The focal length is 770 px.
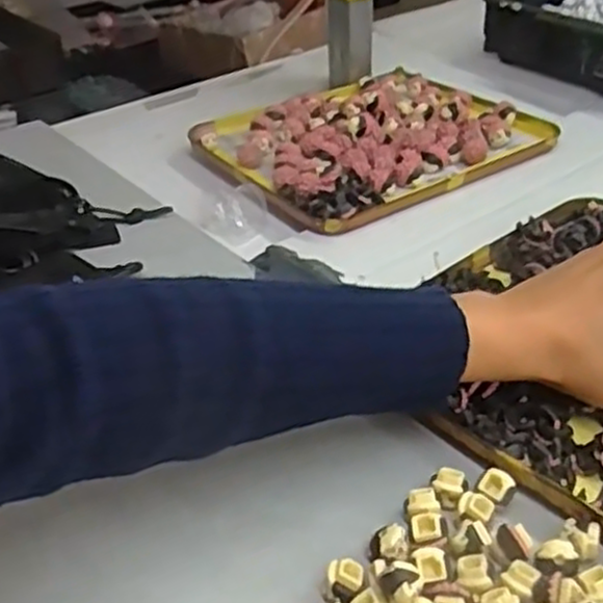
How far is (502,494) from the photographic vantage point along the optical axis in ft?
1.073

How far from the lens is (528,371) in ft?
1.134

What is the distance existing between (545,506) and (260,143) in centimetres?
37.9

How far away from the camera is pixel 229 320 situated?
0.287 meters

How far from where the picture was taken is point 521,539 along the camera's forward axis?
30.6 centimetres

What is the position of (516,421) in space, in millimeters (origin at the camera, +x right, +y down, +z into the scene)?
(100, 56, 357)

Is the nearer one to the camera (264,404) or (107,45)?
(264,404)

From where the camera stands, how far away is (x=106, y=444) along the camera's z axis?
0.880ft

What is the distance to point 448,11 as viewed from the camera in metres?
0.939

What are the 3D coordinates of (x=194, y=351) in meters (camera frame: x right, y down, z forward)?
(-0.038, 0.018, 0.277)

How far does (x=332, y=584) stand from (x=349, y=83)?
0.522 meters

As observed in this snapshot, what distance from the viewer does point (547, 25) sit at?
0.712 meters

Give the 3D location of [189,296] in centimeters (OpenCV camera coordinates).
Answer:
(-4.2, -0.2, 28.8)

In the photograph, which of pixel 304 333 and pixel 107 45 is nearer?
pixel 304 333

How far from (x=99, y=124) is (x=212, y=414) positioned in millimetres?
496

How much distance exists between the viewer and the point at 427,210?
1.782 ft

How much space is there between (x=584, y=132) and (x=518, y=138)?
6.3 centimetres

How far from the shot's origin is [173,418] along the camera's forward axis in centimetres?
27.7

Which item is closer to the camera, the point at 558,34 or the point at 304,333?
the point at 304,333

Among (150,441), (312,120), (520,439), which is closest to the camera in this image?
(150,441)

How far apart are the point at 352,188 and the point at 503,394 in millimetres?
220

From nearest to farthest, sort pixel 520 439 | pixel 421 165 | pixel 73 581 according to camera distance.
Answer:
pixel 73 581
pixel 520 439
pixel 421 165

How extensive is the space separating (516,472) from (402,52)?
640 mm
